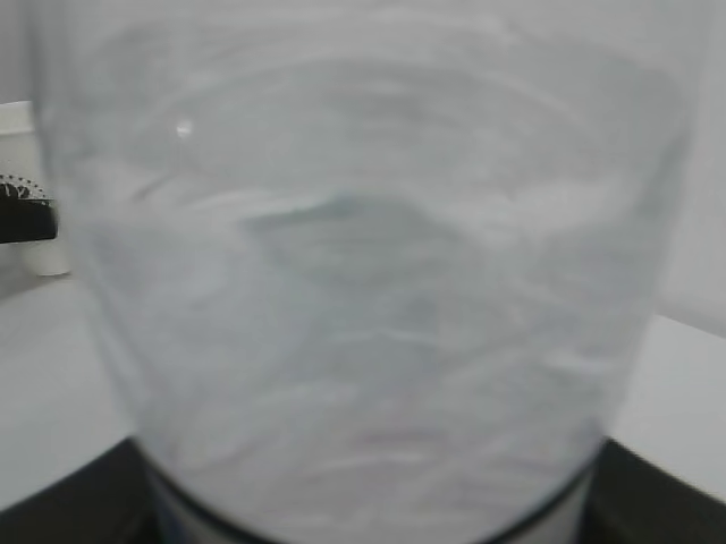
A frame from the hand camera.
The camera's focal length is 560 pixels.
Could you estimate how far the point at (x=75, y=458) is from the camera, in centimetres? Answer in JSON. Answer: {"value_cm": 31}
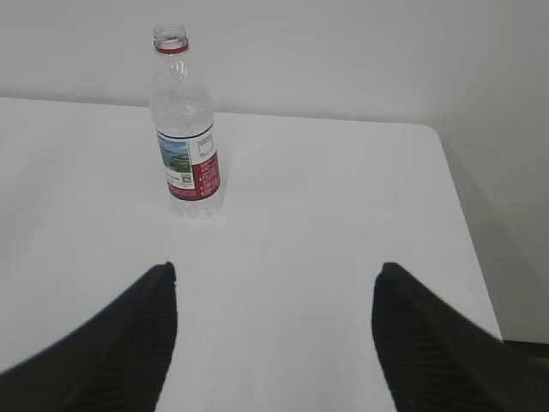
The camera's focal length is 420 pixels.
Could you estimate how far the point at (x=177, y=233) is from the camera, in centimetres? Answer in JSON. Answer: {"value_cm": 50}
